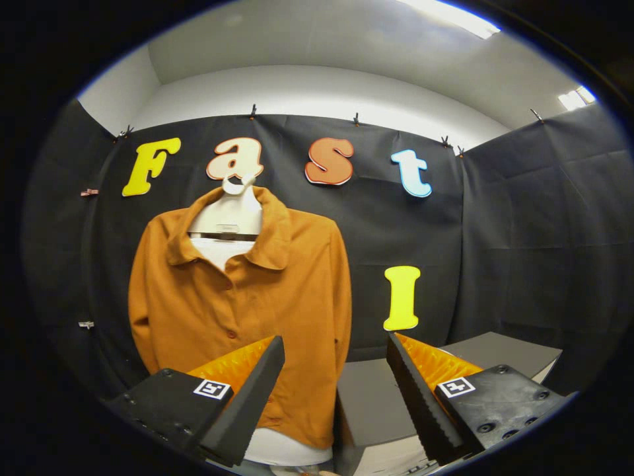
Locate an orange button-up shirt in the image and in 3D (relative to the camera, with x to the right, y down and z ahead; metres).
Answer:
(246,304), at (-0.119, 0.124, 0.332)

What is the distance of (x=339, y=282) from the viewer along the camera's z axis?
0.38 meters

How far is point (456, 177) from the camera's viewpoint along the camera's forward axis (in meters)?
1.10

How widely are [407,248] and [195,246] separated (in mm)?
872

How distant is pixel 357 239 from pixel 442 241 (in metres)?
0.48

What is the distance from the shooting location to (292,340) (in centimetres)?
32.2

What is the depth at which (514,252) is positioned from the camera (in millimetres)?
733

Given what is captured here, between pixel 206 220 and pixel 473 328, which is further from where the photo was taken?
pixel 473 328

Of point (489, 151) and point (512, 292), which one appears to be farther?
point (489, 151)

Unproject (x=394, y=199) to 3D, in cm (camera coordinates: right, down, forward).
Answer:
(36.7, -21.6, 97.4)

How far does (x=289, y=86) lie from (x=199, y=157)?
943mm

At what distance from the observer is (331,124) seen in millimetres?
1002

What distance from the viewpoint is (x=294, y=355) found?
0.31 metres

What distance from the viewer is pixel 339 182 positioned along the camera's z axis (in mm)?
935

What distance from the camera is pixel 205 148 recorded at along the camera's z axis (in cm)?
87.4

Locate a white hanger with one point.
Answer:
(231, 211)

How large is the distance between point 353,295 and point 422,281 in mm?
357

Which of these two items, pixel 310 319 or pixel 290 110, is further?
pixel 290 110

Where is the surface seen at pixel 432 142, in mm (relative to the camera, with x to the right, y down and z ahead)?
(729, -727, 1131)
